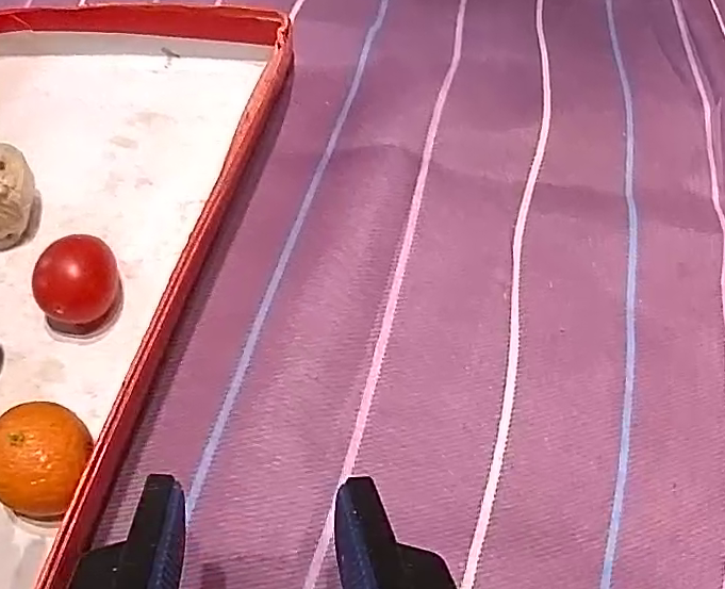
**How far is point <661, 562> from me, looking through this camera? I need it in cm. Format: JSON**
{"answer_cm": 17.7}

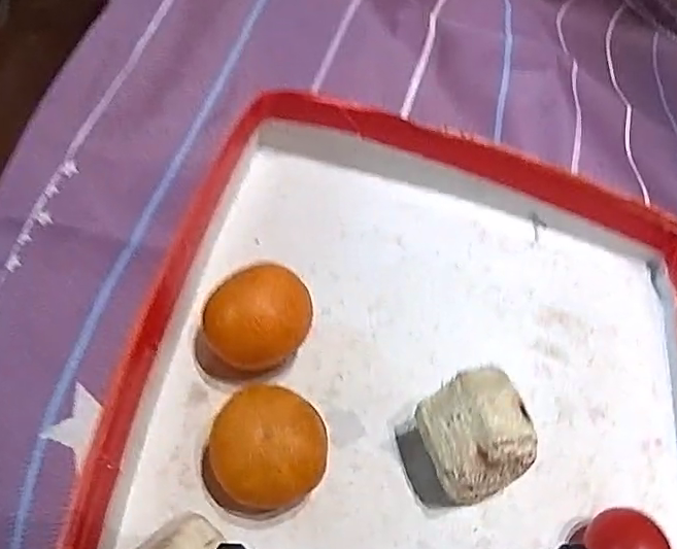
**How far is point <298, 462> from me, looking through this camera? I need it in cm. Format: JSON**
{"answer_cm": 16.5}

